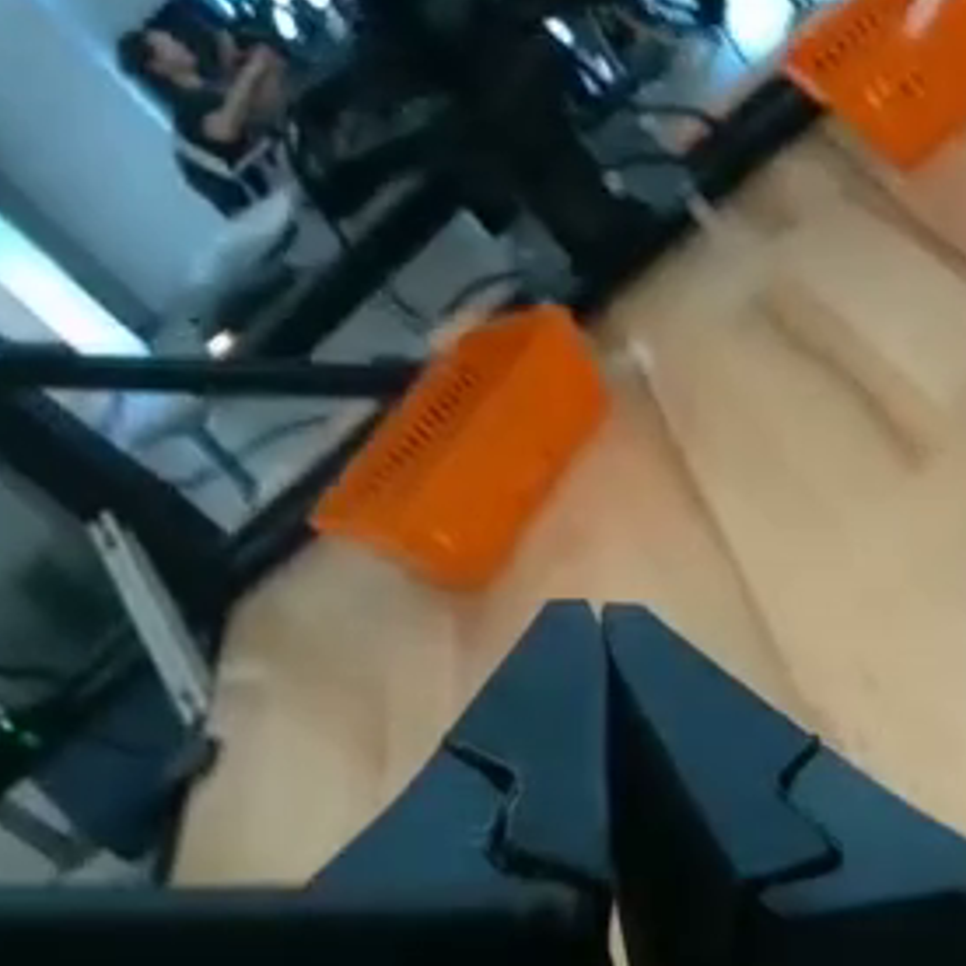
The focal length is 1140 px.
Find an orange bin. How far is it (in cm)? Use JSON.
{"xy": [442, 491], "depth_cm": 54.5}
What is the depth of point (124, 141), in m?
4.111
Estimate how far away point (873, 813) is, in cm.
6.6
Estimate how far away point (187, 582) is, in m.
0.780
